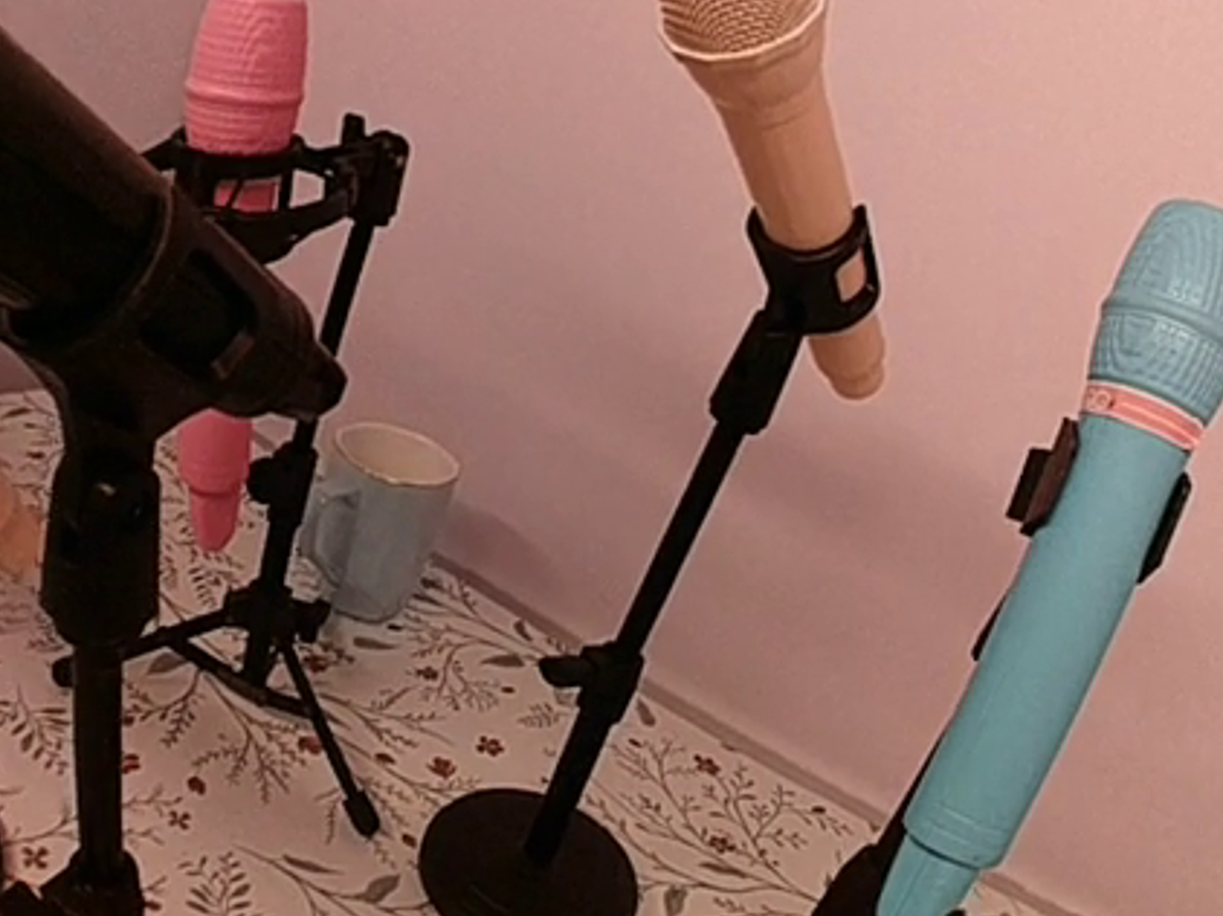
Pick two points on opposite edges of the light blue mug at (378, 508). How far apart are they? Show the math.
Real size: about 12.7 cm
Endpoints: (340, 612), (407, 430)
Size in the image = sqrt((407 - 340)^2 + (612 - 430)^2) = 194 px
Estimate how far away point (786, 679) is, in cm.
68.1
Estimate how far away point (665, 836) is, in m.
0.54
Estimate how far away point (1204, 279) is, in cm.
24.8
